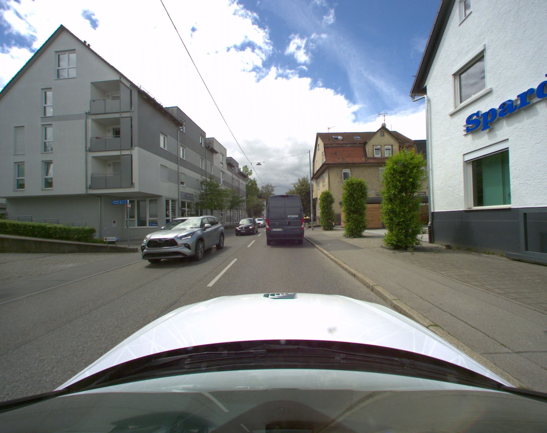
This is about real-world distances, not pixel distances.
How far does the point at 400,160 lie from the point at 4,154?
93.7 ft

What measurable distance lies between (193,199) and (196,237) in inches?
689

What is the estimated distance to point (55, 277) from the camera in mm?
5976

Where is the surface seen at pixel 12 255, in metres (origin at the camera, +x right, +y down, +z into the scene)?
(-13.30, 1.97, 10.28)

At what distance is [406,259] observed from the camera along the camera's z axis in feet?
20.2

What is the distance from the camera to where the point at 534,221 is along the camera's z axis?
5.29 metres

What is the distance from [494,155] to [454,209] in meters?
2.04

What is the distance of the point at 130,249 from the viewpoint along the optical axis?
10.4 meters

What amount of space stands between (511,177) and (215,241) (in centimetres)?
1056

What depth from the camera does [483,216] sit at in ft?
21.7

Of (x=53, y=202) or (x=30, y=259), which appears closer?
(x=30, y=259)

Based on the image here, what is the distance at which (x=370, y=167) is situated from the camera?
26.6 m

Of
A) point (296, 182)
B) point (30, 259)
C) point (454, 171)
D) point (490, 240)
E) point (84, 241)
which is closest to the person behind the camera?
point (490, 240)

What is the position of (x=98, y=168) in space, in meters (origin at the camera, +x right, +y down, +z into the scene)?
(-14.40, -3.71, 16.51)

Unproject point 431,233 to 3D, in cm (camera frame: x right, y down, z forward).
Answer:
(655, 78, 870)

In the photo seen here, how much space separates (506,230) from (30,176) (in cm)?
2865

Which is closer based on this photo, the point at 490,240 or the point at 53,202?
the point at 490,240

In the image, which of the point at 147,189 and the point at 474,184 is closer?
the point at 474,184

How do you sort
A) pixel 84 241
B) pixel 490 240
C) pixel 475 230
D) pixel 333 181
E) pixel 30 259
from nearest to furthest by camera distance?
pixel 490 240 < pixel 475 230 < pixel 30 259 < pixel 84 241 < pixel 333 181

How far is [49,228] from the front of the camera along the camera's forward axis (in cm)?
1273

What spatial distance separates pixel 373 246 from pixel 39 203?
25.9 m

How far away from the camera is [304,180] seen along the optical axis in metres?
41.0

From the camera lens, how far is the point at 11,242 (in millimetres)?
10915
